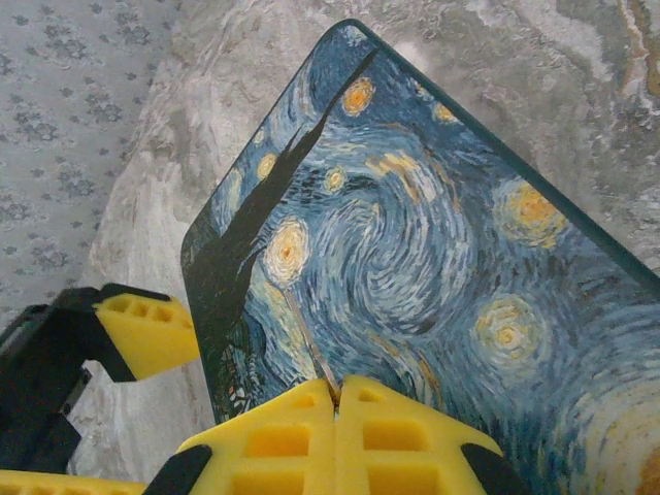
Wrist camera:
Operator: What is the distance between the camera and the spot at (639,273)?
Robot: Depth: 6.8 cm.
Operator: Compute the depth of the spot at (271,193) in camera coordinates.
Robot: Approximately 14.9 cm.
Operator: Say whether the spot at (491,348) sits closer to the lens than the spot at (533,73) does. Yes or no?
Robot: Yes.
